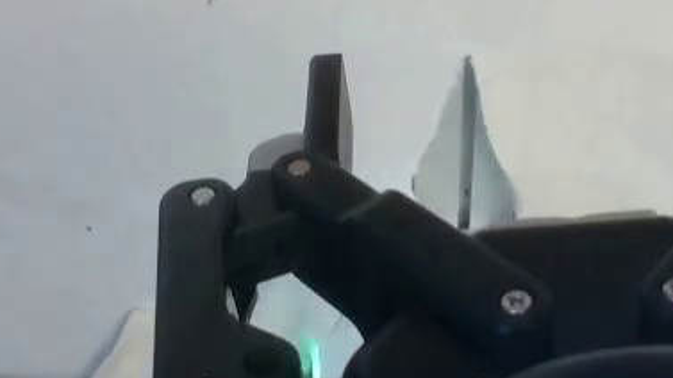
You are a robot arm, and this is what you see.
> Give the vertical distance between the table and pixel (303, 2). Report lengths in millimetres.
0
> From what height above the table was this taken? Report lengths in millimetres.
530
